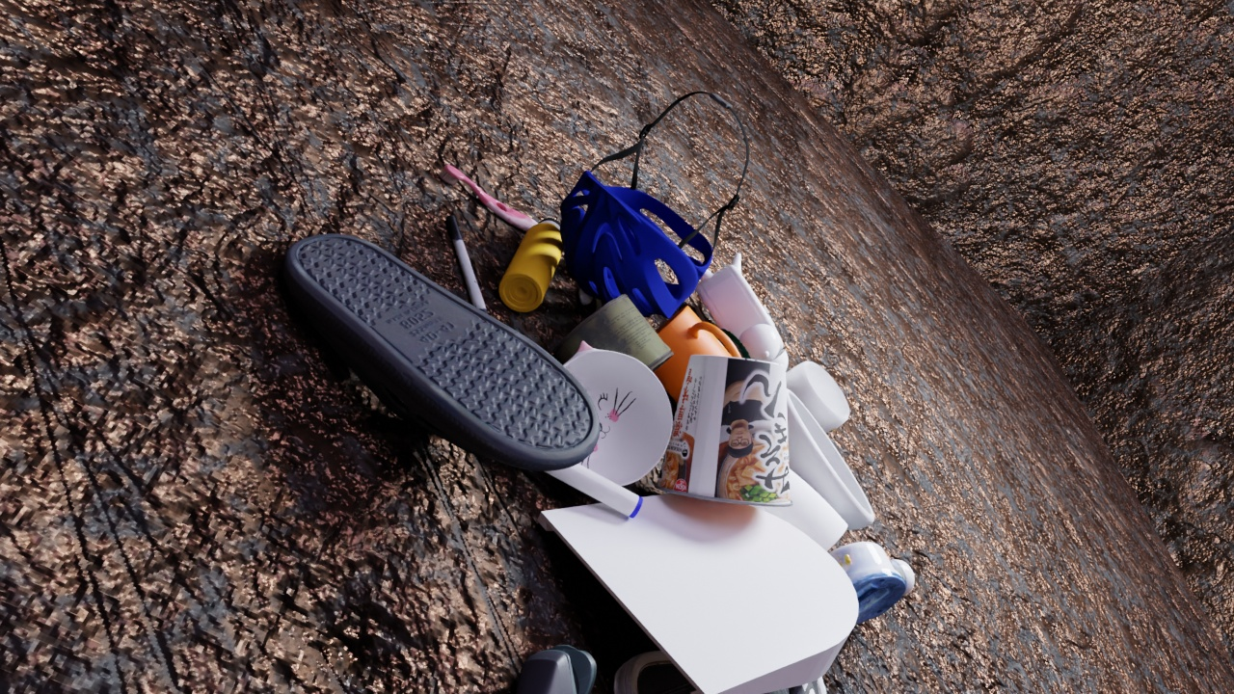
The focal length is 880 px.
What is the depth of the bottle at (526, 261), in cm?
88.6
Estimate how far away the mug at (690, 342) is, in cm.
93.4
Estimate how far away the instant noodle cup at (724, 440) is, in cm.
79.5
